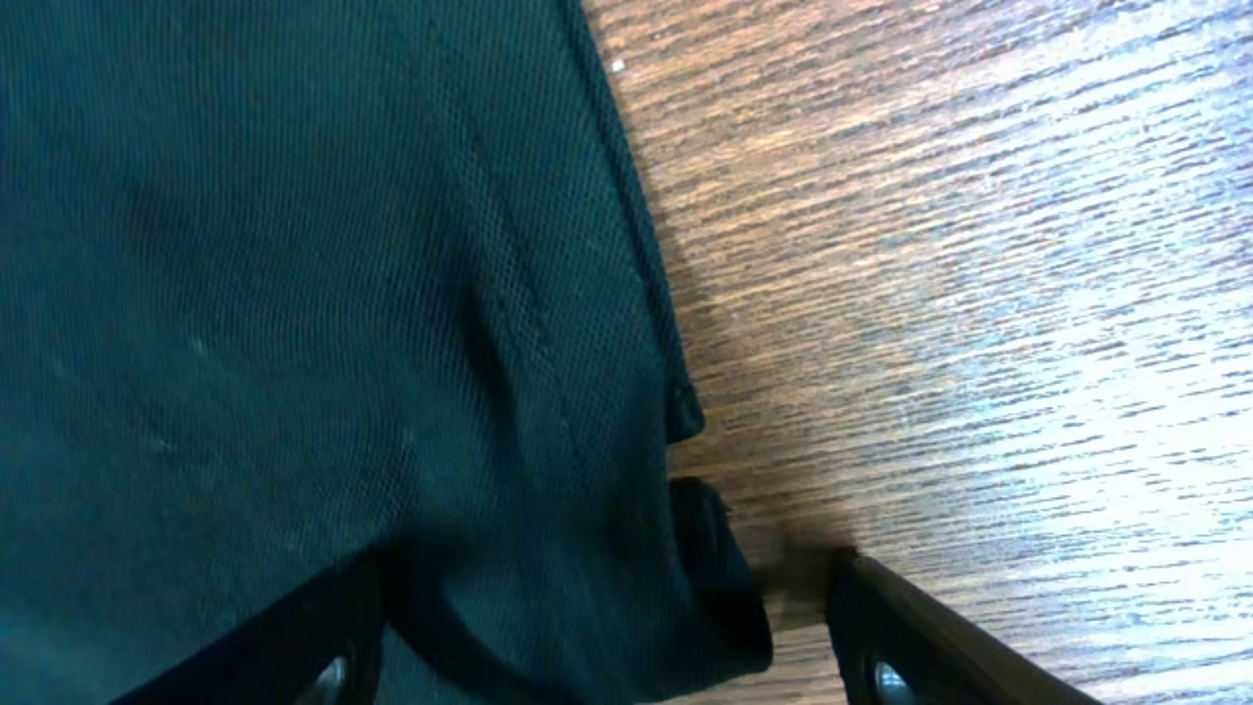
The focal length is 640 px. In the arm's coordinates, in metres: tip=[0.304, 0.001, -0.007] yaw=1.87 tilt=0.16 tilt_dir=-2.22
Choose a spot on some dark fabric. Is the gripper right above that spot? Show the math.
Dark fabric: pixel (341, 355)
Spot straight below the gripper: (619, 582)
Gap right in the image ≈ -0.041 m
Gap up in the image ≈ 0.034 m
Image right, in the arm's axes = (cos(yaw), sin(yaw)) = (cos(1.87), sin(1.87)) = (-0.295, 0.956)
Image up, in the arm's axes = (-sin(yaw), cos(yaw)) = (-0.956, -0.295)
Move = gap right · image right + gap up · image up = -0.041 · (-0.295, 0.956) + 0.034 · (-0.956, -0.295) = (-0.020, -0.049) m
Goal = tip + move = (0.304, 0.001) + (-0.020, -0.049) = (0.284, -0.048) m
Distance to move = √((-0.020)² + (-0.049)²) = 0.053 m
Lined up (within 0.02 m)? 0.053 ≥ 0.02, so no
